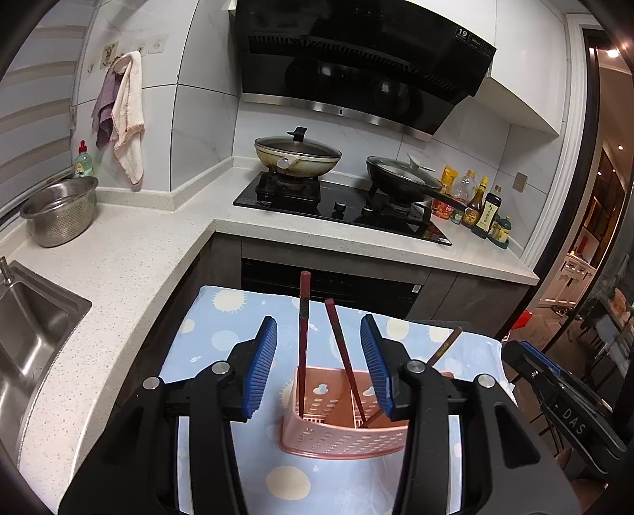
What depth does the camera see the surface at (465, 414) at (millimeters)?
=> Somewhere near 61 mm.
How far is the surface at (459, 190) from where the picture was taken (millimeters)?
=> It's 1084 mm away.
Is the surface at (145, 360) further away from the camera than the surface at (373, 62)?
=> no
